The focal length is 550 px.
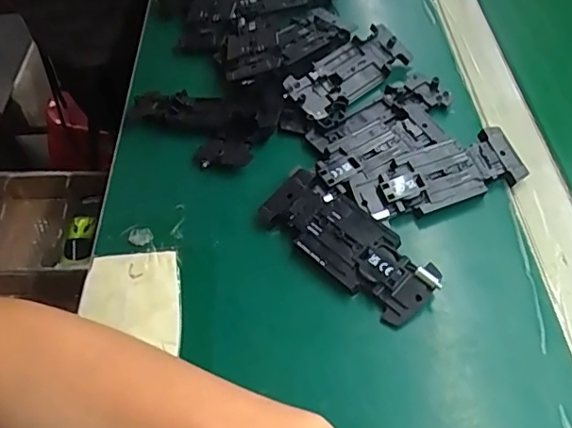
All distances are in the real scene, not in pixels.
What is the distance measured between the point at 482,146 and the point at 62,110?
71.2cm

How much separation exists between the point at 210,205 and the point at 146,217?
0.05 metres

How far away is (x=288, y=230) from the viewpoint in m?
0.38

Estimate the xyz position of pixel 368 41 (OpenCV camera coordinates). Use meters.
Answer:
(0.072, -0.150, 0.479)

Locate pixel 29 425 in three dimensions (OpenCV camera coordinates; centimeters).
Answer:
(-13.0, 10.8, 27.9)

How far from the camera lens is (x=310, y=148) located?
1.391 ft

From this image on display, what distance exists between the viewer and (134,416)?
0.826ft

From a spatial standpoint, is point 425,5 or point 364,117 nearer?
point 364,117

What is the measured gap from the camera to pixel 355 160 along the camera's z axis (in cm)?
40.3

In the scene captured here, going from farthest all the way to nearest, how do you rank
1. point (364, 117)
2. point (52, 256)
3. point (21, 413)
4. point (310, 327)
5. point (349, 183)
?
point (52, 256)
point (364, 117)
point (349, 183)
point (310, 327)
point (21, 413)

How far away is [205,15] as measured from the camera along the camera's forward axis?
0.53 metres

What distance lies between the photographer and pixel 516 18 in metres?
0.56

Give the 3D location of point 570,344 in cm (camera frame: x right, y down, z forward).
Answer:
(16.7, 7.7, 32.2)

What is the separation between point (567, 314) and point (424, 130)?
6.52 inches

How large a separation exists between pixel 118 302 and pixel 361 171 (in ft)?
0.62

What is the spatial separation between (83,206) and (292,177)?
1.389ft

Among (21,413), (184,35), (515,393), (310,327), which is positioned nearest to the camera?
(21,413)

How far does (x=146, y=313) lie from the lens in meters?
0.35

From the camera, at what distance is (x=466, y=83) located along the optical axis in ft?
1.52

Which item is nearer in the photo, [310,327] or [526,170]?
[310,327]

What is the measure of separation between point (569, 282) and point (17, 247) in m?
0.61

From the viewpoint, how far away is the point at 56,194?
72.2cm

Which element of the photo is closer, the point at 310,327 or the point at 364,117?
the point at 310,327
